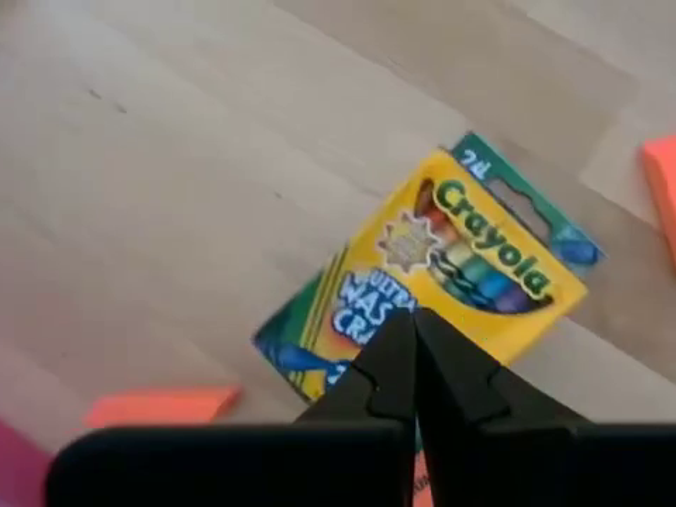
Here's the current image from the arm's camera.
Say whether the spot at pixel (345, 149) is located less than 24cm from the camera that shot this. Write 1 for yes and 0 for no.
1
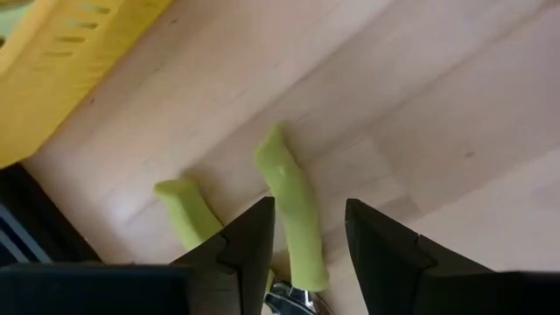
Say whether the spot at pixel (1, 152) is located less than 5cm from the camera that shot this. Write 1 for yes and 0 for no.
0
